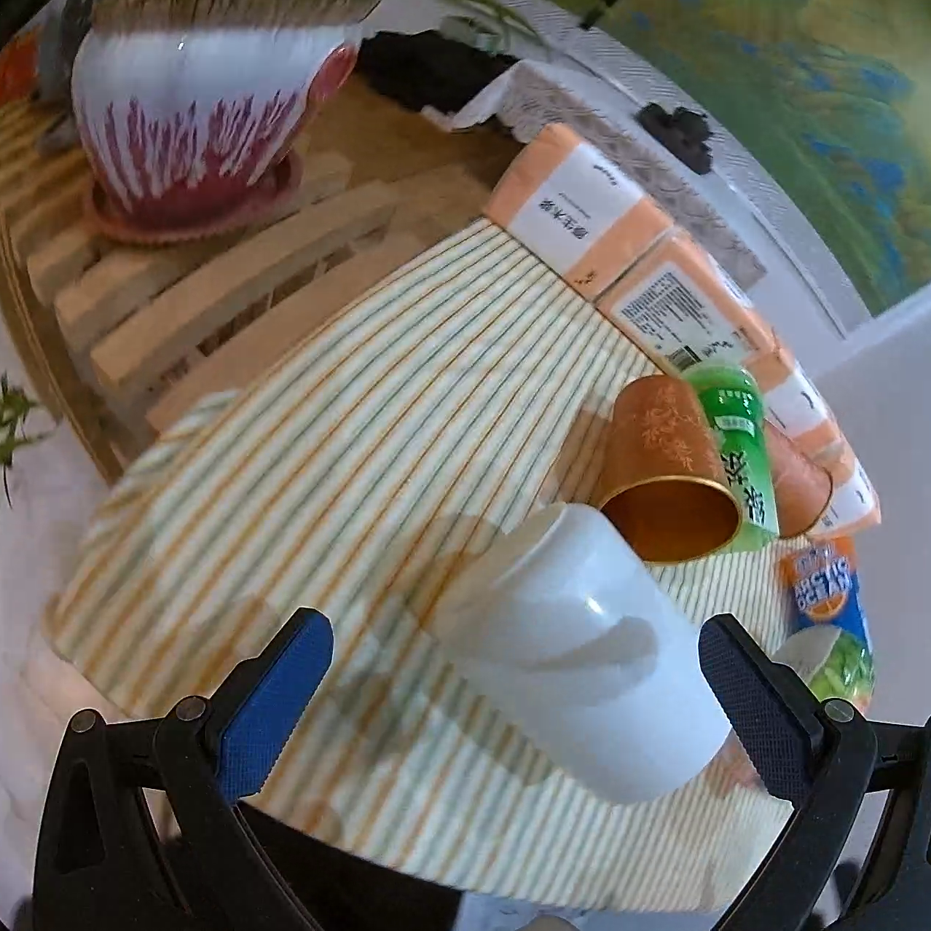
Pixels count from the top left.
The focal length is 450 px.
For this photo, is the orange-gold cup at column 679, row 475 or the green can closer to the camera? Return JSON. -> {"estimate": "orange-gold cup"}
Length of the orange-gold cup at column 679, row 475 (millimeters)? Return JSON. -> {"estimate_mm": 101}
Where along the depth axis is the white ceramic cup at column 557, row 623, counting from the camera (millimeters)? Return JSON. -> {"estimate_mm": 121}
